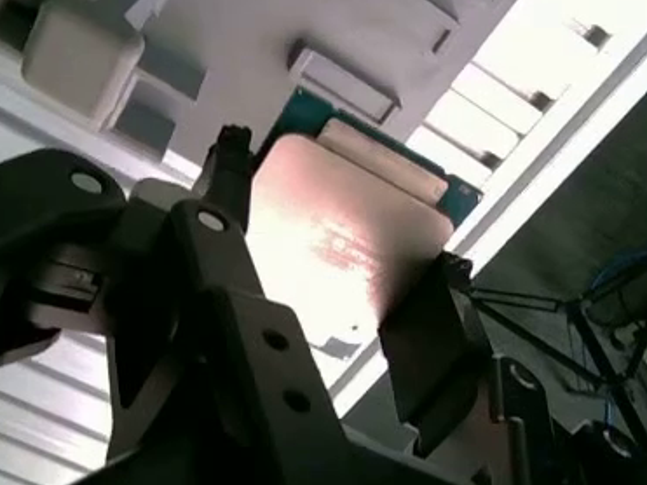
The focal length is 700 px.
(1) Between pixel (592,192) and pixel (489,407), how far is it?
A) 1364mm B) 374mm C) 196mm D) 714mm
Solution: A
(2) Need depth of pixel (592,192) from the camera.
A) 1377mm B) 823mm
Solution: A
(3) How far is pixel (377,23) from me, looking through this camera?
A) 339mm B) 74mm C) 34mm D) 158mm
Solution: A
